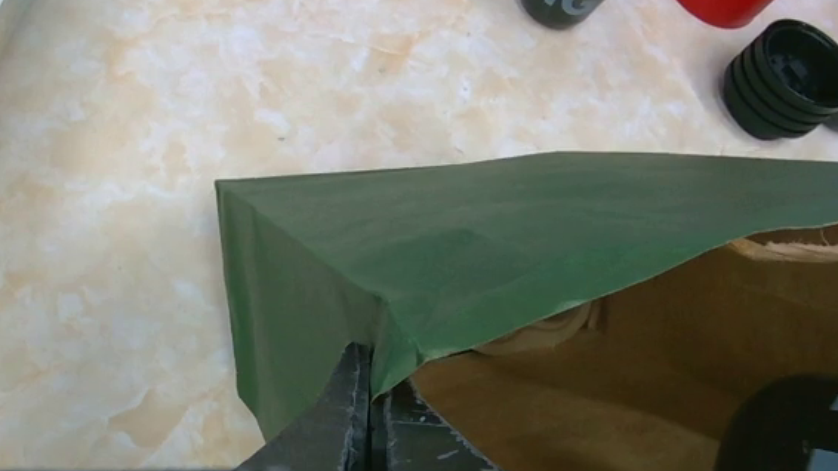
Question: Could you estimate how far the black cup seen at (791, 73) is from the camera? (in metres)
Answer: It's 0.537 m away.

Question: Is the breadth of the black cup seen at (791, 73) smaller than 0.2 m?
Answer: Yes.

